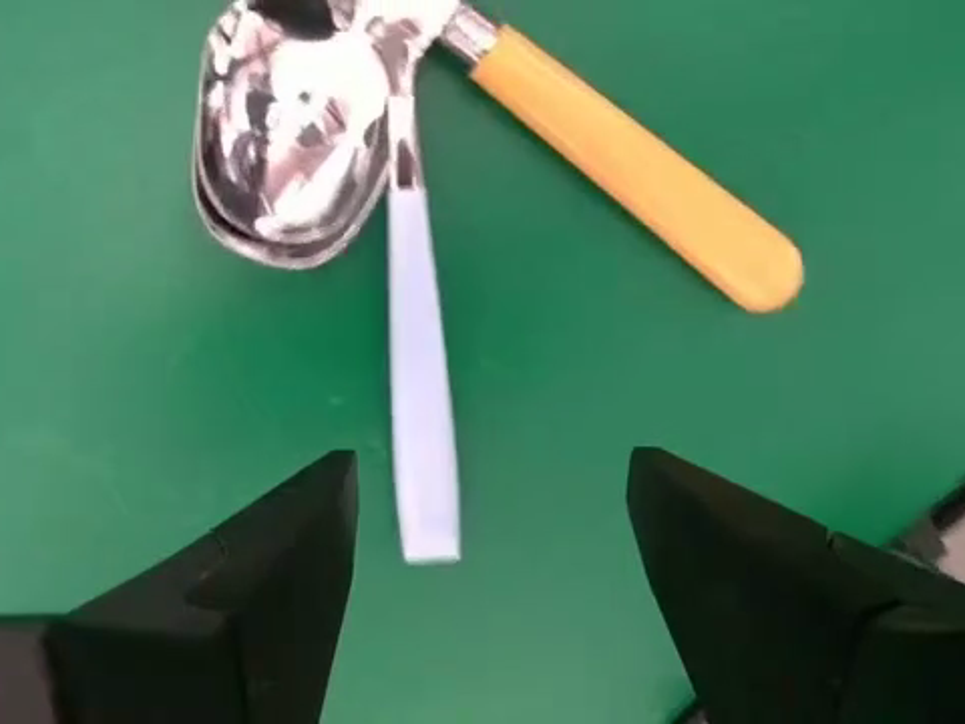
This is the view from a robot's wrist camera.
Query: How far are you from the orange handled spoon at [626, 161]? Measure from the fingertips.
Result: 3 inches
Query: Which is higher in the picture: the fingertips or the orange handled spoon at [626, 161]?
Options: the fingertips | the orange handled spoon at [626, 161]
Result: the orange handled spoon at [626, 161]
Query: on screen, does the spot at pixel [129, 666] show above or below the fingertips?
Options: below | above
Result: below
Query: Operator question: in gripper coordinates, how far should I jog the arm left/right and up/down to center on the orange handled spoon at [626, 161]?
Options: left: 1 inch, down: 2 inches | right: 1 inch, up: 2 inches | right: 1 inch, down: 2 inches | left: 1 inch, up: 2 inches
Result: right: 1 inch, up: 2 inches
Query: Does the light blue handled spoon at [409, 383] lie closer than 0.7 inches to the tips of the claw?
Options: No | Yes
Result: No
